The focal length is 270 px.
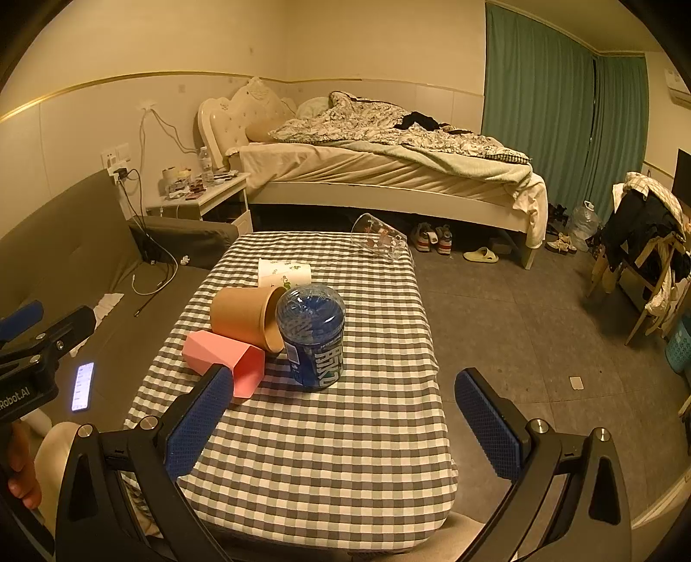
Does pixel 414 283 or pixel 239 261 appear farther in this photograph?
pixel 239 261

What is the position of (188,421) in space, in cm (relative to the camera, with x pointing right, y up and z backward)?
(-5.0, -4.2, -6.7)

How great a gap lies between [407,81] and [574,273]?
2340 mm

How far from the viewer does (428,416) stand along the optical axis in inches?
10.51

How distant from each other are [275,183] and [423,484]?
1.549 m

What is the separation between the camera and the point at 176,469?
53 millimetres

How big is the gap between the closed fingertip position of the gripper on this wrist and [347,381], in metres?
0.197

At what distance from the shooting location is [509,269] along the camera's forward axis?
4.756 feet

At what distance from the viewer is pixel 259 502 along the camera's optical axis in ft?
0.616

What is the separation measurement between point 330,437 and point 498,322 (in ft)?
3.680

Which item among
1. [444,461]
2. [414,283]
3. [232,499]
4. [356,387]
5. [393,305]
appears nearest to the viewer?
[232,499]

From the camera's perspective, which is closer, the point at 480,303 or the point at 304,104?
the point at 480,303

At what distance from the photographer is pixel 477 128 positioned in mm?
2186

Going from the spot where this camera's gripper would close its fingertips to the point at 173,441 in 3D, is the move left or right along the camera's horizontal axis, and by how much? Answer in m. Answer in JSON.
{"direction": "left", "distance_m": 0.051}

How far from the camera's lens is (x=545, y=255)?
163.2 centimetres

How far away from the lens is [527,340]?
100.0 cm

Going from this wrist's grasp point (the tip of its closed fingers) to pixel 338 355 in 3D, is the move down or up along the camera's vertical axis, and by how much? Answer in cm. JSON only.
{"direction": "down", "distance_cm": 3.5}

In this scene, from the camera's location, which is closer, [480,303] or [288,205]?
[480,303]

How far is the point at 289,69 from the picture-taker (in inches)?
82.16

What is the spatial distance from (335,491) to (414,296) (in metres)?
0.321

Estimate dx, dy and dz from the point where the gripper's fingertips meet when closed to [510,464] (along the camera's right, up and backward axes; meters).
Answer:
(0.050, -0.017, 0.073)

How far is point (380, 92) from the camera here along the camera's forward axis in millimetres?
2160

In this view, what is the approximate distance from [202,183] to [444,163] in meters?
1.248

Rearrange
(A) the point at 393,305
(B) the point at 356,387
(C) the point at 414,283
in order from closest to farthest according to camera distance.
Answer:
(B) the point at 356,387
(A) the point at 393,305
(C) the point at 414,283

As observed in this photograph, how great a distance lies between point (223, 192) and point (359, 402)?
1.248m

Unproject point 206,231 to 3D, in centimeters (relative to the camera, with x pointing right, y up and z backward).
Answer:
(-47.9, 20.3, -81.5)

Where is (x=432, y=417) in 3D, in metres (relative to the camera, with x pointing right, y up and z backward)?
(0.099, -0.144, -0.266)
